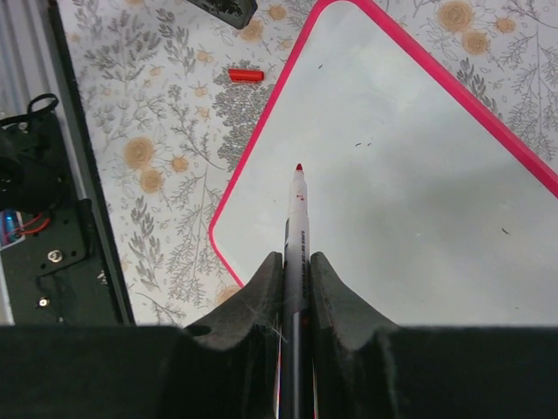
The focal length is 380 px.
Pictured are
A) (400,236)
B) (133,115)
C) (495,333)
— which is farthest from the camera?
(133,115)

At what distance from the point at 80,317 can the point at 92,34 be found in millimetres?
360

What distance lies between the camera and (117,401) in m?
0.031

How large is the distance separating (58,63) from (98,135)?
124mm

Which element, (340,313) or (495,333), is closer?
(495,333)

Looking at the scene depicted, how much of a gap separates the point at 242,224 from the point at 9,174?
0.231 meters

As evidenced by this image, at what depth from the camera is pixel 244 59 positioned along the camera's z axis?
461mm

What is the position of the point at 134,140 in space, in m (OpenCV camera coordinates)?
(-0.175, -0.083, 0.467)

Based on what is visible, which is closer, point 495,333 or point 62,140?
point 495,333

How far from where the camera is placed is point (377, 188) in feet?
0.746

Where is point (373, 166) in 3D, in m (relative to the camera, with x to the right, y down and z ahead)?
(0.057, -0.026, 0.225)

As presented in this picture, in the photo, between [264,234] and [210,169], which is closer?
[264,234]

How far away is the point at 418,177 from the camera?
0.206 metres

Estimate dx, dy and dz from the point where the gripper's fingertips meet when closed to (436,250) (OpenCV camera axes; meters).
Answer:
(0.084, 0.003, 0.064)

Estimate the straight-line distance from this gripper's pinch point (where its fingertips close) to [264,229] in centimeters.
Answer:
17.6

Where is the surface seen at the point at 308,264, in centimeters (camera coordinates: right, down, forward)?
(1.1, 2.1, 14.2)

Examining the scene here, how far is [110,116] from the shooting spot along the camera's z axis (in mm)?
479

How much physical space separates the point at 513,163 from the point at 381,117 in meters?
0.072

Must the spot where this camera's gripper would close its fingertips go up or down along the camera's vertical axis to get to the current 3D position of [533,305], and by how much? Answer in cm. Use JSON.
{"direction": "down", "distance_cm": 2.9}

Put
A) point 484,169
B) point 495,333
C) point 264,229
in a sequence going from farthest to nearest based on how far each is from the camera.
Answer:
point 264,229 > point 484,169 > point 495,333

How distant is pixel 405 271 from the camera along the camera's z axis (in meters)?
0.233

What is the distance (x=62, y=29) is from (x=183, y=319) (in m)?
0.421

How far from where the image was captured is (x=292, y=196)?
167 millimetres

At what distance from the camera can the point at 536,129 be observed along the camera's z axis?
38.5 centimetres

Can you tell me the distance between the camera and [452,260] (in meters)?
0.208

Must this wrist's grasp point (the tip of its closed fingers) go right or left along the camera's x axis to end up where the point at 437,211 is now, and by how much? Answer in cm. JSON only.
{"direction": "right", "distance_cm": 8.1}
